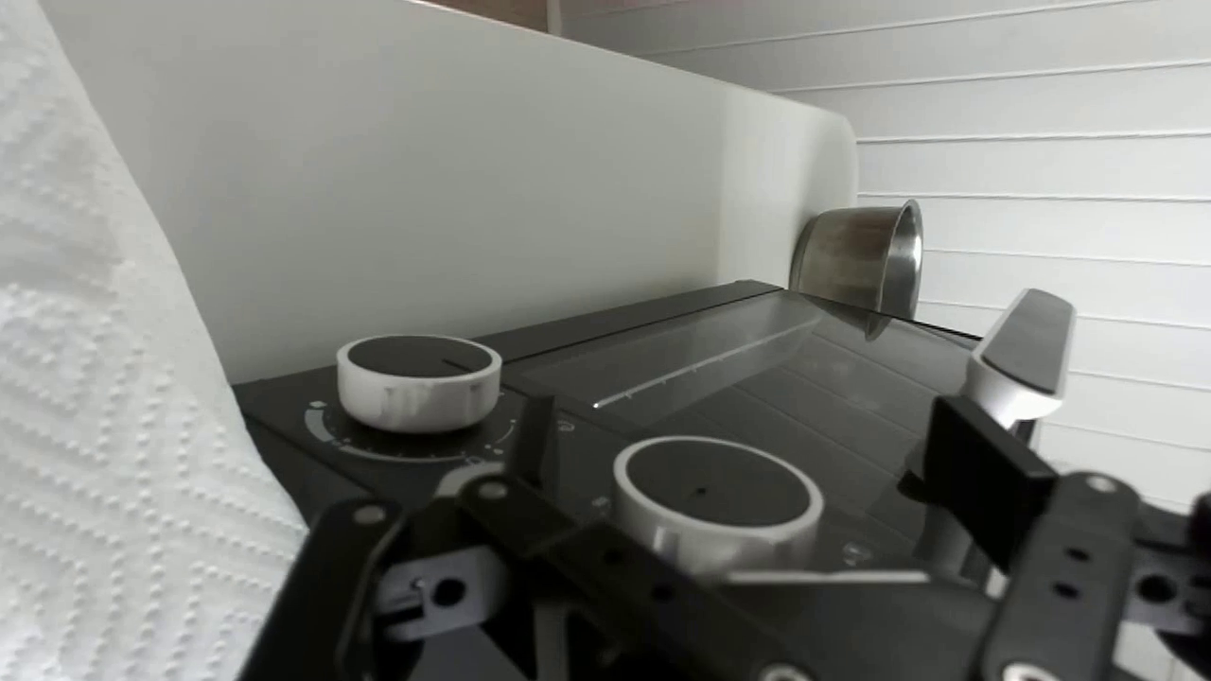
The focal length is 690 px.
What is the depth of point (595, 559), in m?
0.091
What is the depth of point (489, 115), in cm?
28.9
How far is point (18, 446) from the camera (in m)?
0.135
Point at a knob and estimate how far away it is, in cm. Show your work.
Location: (418, 381)
Opposite edges: (338, 384), (499, 384)
Apparent size = 499 − 338 = 161 px
Physical size ≈ 4.1 cm
Depth = focal length × physical size ÷ apparent size = 690 × 4.1 ÷ 161 = 17.6 cm
